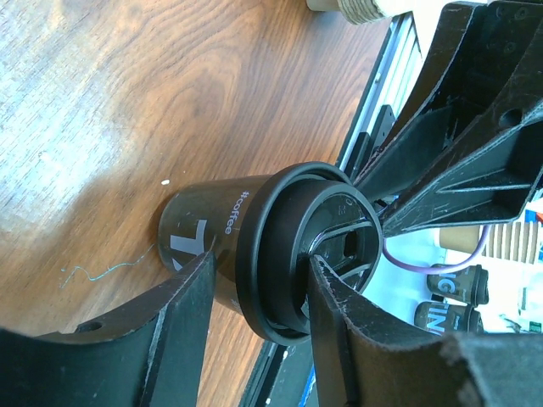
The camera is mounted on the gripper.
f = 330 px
The 3D distance between pixel column 146, row 192 and pixel column 186, row 149 comes to 3.9 centimeters.
Along the camera's viewing axis, pixel column 186, row 149 is 21.2 centimeters out.
The distance from pixel column 308, row 76 to pixel column 278, row 260 is 23.9 centimeters.
Compared with pixel column 278, row 260, pixel column 73, row 208 is farther from the lens by 3.3 centimeters.
Pixel column 146, row 192 and pixel column 279, row 258 differ in depth, and the closer of them is pixel column 279, row 258.
